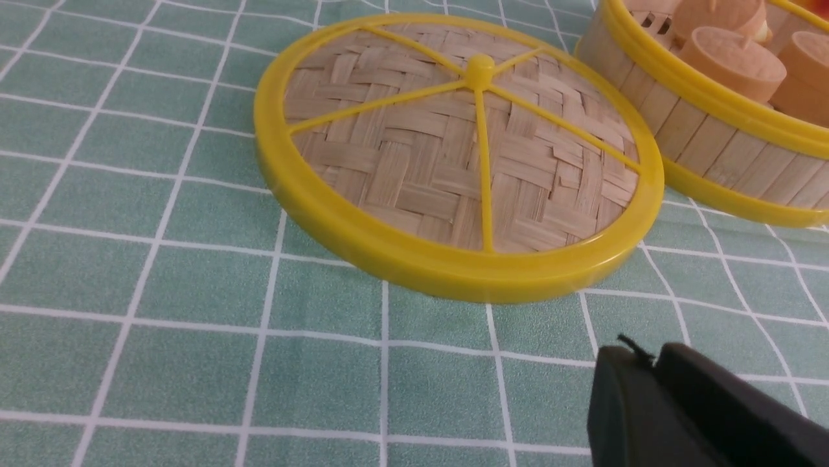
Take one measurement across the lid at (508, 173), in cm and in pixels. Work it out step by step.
Actual span ≈ 20.5 cm
Opposite edges: (255, 97), (655, 218)
Span in the image = sqrt((655 - 255)^2 + (218 - 97)^2) = 418 px
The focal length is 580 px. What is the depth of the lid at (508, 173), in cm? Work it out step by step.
Distance = focal length * actual span / span in the image = 580 * 20.5 / 418 = 28.4 cm
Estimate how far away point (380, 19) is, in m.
0.35
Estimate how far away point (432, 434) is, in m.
0.21
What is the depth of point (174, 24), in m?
0.34
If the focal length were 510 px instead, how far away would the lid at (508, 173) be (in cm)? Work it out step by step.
Distance = focal length * actual span / span in the image = 510 * 20.5 / 418 = 25.0 cm
